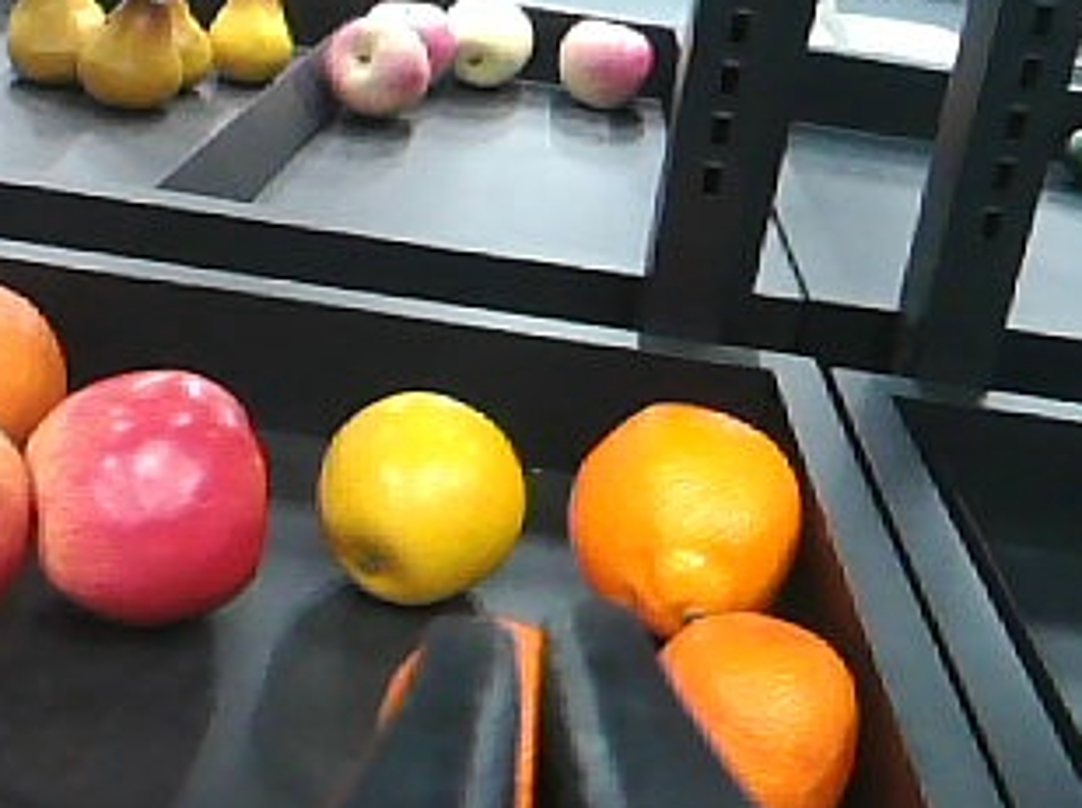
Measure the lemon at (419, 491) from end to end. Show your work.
True span ≈ 8.4 cm
Edge pixels: (375, 402), (468, 590)
Span in pixels = √((468 - 375)² + (590 - 402)²) = 210 px
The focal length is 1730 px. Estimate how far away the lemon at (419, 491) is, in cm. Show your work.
Depth = focal length · true span / span in pixels = 1730 · 8.4 / 210 = 69.2 cm
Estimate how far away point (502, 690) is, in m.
0.106
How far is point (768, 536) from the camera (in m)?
0.682
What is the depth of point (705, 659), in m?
0.575
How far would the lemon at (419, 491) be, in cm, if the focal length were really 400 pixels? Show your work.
Depth = focal length · true span / span in pixels = 400 · 8.4 / 210 = 16.0 cm
